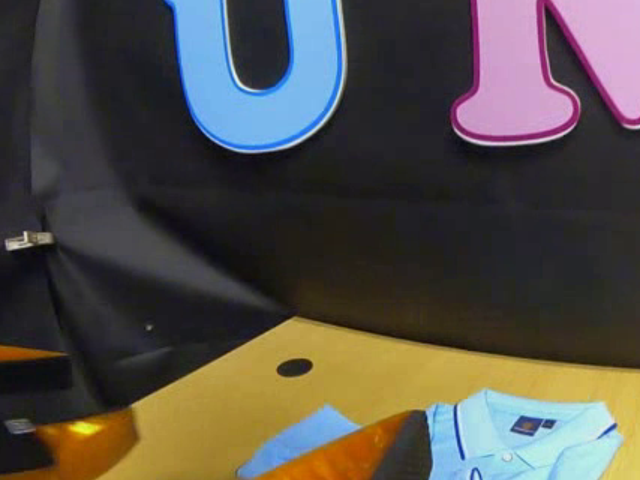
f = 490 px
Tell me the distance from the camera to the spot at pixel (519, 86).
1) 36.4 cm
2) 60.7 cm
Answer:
1) 36.4 cm
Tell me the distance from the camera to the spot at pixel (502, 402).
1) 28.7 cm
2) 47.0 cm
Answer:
2) 47.0 cm
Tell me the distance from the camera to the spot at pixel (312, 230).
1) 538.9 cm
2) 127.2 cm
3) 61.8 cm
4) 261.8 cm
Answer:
3) 61.8 cm
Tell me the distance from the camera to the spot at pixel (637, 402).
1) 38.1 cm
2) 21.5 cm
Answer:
1) 38.1 cm
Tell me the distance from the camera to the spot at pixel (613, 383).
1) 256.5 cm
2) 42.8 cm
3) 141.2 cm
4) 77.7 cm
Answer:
2) 42.8 cm
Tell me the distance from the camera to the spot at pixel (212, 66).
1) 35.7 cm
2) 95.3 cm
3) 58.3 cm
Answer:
3) 58.3 cm
